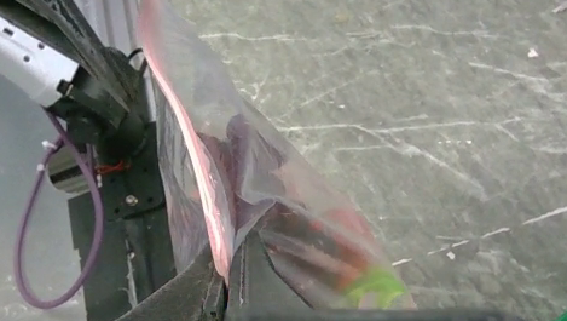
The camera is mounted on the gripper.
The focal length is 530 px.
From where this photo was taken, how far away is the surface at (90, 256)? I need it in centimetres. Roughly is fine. 54 centimetres
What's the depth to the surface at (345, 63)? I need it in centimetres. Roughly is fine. 64 centimetres
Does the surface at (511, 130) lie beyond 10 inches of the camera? yes
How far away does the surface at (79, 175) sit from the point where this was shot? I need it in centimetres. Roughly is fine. 60 centimetres
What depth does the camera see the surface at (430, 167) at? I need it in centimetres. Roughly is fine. 56 centimetres
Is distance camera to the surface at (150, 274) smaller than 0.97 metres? yes
